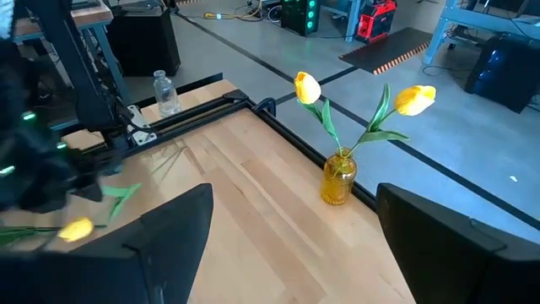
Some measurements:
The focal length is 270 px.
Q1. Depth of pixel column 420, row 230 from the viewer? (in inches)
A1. Somewhere near 3.2 in.

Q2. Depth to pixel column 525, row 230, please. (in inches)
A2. Maybe 59.0 in.

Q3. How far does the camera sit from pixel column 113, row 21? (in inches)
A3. 93.7 in.

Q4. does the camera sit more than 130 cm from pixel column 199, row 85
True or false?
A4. False.

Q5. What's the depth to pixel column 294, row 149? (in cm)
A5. Looks like 71.2 cm.

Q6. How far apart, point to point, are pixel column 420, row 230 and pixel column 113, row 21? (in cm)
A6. The distance is about 293.5 cm.

